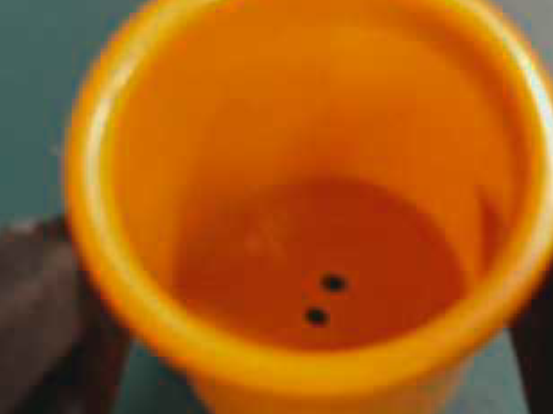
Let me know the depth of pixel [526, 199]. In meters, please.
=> 0.121 meters
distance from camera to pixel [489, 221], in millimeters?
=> 142 millimeters
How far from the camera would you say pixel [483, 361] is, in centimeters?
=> 18.1 centimeters
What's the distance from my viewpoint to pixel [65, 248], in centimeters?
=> 13.1 centimeters
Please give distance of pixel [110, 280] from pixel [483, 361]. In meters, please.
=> 0.081 meters
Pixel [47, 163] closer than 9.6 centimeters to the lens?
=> nope
